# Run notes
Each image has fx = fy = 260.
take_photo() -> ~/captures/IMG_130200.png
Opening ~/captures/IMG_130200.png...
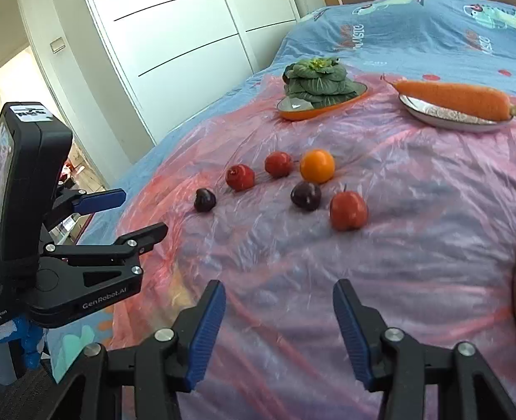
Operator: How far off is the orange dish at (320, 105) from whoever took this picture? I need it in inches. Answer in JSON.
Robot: {"answer_in": 15.5}
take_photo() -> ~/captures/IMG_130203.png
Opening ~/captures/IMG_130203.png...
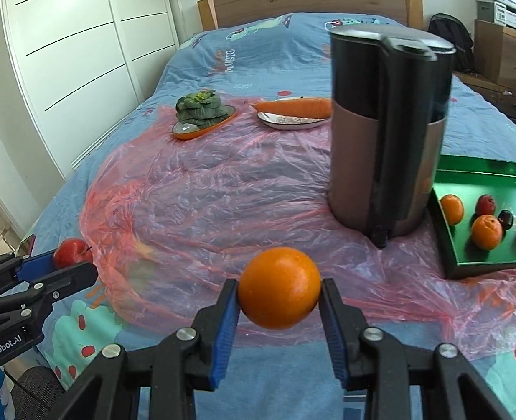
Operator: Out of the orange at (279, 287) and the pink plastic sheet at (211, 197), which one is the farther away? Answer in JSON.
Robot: {"answer": "pink plastic sheet"}
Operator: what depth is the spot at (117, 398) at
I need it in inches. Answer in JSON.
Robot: {"answer_in": 1.9}
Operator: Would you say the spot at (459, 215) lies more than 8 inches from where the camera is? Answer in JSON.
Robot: {"answer": true}
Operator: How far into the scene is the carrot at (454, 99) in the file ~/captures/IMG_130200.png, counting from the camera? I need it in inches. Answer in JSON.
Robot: {"answer_in": 10.0}
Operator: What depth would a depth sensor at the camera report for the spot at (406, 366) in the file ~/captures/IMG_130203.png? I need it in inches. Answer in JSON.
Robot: {"answer_in": 2.2}
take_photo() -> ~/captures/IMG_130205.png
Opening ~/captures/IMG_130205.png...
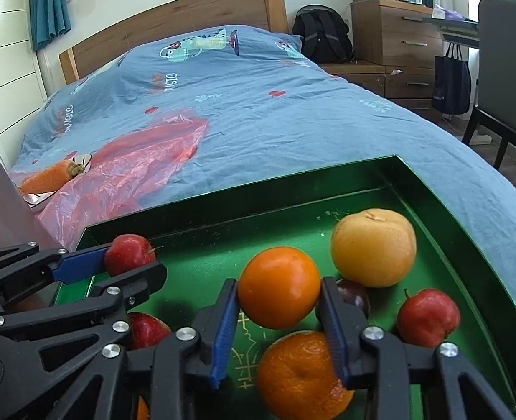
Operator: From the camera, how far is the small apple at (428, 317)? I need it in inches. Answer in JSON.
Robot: {"answer_in": 3.8}
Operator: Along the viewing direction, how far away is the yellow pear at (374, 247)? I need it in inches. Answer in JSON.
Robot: {"answer_in": 4.8}
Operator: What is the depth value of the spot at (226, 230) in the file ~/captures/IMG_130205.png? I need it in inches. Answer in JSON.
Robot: {"answer_in": 8.4}
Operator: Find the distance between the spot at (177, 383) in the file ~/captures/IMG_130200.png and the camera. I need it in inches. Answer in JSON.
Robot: {"answer_in": 2.4}
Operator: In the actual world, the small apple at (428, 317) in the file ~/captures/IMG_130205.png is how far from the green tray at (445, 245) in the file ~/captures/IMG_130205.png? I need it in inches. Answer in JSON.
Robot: {"answer_in": 2.8}
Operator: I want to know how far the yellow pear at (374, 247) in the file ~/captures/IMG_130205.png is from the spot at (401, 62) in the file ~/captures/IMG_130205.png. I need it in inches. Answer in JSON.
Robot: {"answer_in": 61.6}
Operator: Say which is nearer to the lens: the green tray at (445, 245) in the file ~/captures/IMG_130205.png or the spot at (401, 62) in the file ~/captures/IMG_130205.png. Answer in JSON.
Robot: {"answer": "green tray at (445, 245) in the file ~/captures/IMG_130205.png"}
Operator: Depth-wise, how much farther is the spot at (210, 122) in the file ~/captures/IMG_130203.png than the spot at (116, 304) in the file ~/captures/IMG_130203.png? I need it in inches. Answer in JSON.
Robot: {"answer_in": 12.3}
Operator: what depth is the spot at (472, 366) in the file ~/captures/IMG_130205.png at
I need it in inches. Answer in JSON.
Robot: {"answer_in": 1.8}
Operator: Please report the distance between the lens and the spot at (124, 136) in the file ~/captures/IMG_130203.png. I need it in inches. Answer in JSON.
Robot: {"answer_in": 29.4}
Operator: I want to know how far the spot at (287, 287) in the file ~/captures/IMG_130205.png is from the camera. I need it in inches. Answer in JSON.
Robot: {"answer_in": 3.9}
